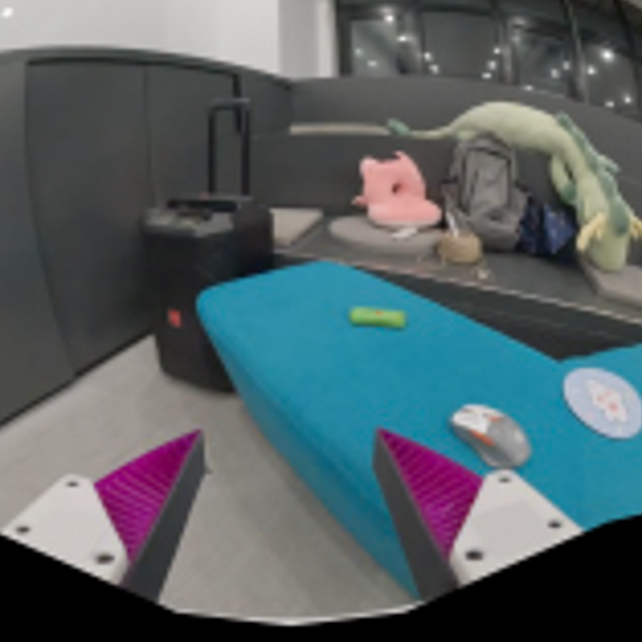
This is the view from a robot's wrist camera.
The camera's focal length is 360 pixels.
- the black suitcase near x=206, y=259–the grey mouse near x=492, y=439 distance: 77.8 centimeters.
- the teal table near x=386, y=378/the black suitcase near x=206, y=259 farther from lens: The black suitcase.
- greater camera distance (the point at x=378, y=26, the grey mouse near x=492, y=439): The point at x=378, y=26.
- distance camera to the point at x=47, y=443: 82.3 centimeters.
